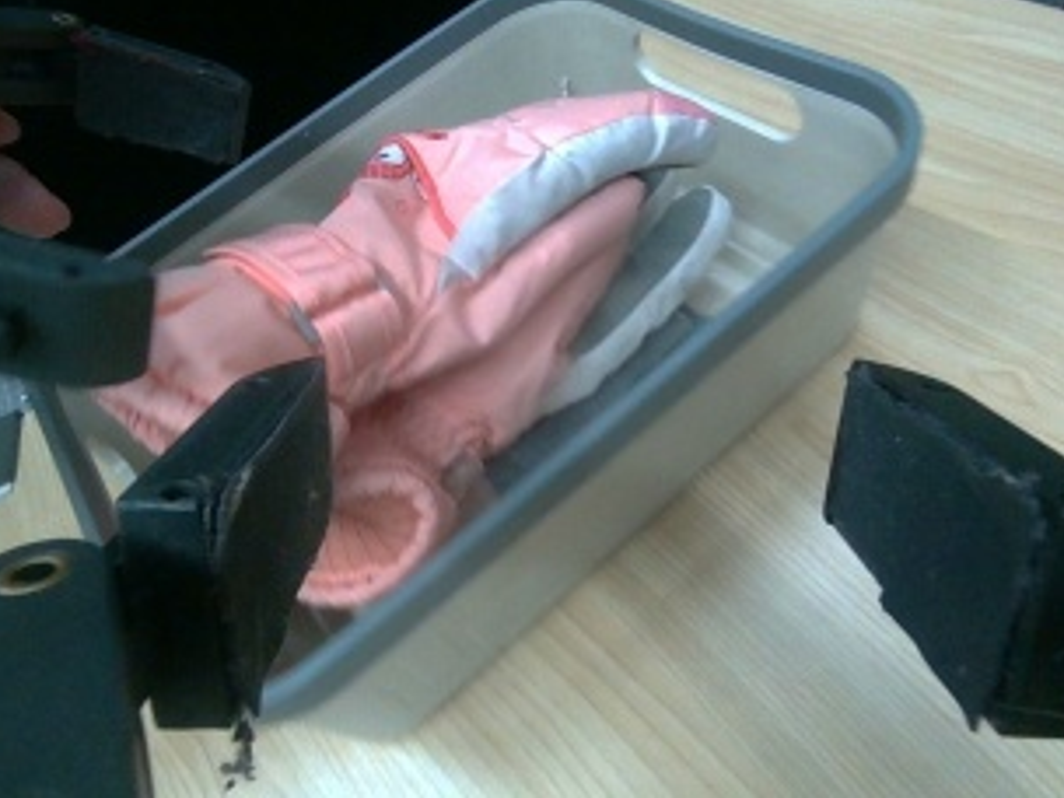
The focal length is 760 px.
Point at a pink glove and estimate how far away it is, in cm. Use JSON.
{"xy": [376, 281], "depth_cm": 19.0}
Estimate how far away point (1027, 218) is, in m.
0.29
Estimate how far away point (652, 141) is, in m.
0.23
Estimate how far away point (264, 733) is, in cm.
25.8
